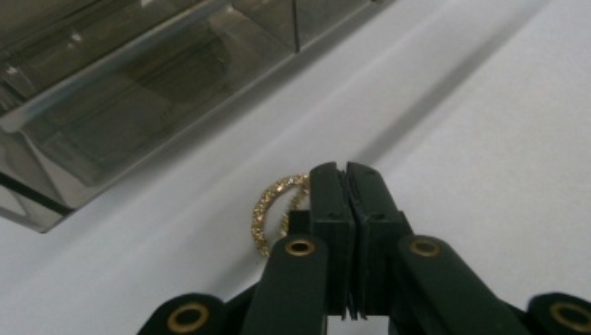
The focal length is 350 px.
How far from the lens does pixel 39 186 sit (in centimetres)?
7.1

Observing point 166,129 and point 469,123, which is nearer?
point 166,129

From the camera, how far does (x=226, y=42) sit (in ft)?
0.262

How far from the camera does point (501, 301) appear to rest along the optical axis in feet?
0.180

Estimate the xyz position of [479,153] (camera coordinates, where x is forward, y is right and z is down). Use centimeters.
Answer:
(15.9, 8.5, -0.6)

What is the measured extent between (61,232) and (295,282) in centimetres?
14.3

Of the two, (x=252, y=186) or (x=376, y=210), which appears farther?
(x=252, y=186)

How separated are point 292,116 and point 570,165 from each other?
0.428 feet

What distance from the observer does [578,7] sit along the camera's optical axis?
0.653 feet

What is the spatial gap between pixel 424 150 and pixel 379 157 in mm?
22

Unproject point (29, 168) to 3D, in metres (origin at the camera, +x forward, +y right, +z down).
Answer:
(0.067, -0.050, 0.000)

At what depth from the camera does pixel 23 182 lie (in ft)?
0.223

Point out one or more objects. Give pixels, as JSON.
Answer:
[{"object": "gold ring", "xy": [268, 213]}]

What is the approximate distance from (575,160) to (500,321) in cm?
14.3

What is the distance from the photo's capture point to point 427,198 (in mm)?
151

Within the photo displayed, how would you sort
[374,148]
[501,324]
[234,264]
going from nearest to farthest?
1. [501,324]
2. [234,264]
3. [374,148]

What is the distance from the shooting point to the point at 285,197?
0.157 m

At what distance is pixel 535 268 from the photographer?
133 mm
